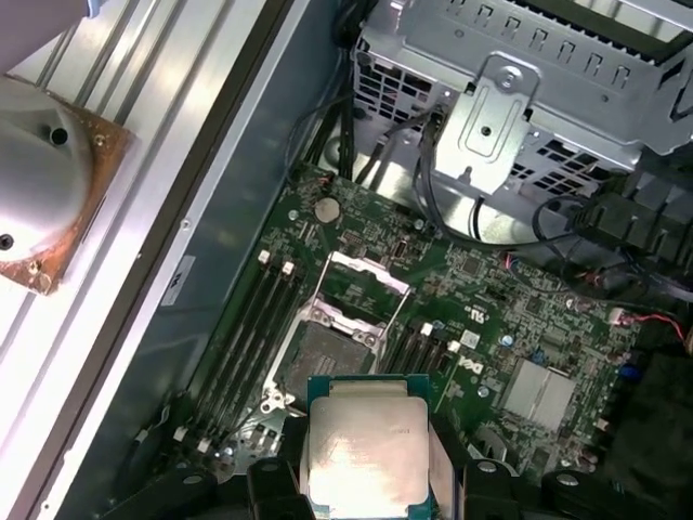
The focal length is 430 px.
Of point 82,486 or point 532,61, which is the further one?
point 532,61

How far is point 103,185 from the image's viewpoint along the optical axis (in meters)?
0.363

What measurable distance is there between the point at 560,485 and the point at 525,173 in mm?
284

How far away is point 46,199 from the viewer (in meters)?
0.323

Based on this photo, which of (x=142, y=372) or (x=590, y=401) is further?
(x=590, y=401)

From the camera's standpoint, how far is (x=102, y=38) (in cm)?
37.9

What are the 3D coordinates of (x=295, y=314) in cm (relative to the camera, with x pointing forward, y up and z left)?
(33.8, -3.9, 3.9)

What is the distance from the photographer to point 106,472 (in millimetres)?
261

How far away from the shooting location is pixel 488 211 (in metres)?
0.359

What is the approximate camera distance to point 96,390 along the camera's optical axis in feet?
0.621

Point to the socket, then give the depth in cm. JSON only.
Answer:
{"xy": [326, 351], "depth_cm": 33.5}

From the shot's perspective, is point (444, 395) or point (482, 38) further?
point (444, 395)

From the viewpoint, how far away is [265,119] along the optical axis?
0.236 meters

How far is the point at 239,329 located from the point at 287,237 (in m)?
0.082

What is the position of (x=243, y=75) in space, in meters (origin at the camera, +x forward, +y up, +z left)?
(0.198, 0.088, 0.047)

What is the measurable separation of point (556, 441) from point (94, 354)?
1.064ft

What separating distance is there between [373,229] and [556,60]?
16.8 cm

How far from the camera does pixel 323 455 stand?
151 mm
